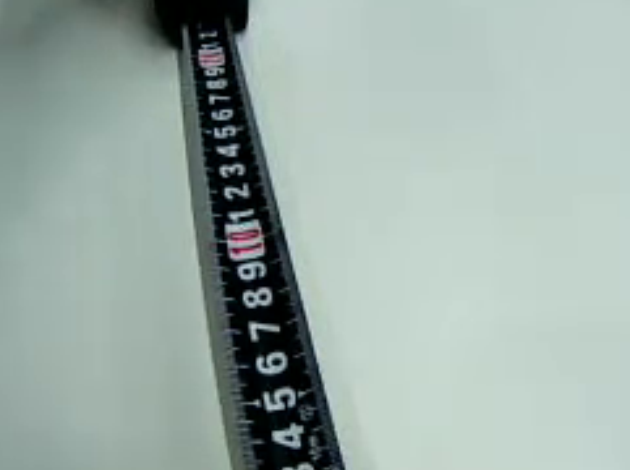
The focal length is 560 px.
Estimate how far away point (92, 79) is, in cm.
23.4
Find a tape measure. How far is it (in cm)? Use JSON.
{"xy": [281, 439], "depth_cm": 13.1}
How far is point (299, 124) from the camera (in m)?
0.205
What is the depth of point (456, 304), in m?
0.160
